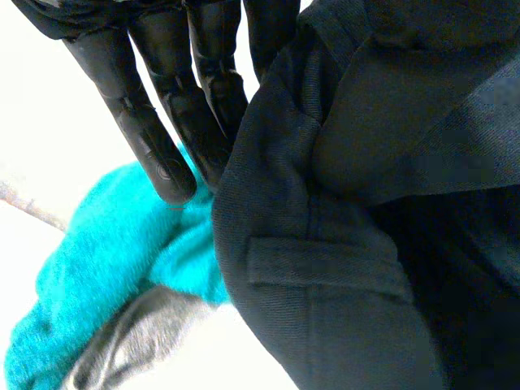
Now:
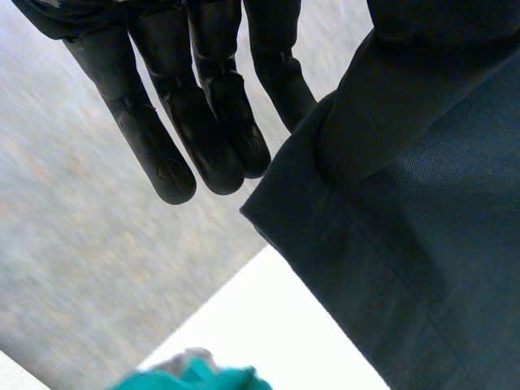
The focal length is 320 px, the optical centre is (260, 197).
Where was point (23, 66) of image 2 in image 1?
out of view
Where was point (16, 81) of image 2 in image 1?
out of view
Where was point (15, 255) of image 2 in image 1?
out of view
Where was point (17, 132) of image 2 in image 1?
out of view
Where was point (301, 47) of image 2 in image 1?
out of view
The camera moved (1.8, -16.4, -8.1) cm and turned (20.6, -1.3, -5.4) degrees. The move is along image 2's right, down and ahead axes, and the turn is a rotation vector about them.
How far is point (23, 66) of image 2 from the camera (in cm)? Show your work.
Same point in image 1: out of view, so can't triangulate
Estimated depth: about 58.2 cm
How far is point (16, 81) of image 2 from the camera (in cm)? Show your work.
Same point in image 1: out of view, so can't triangulate
Estimated depth: about 58.0 cm
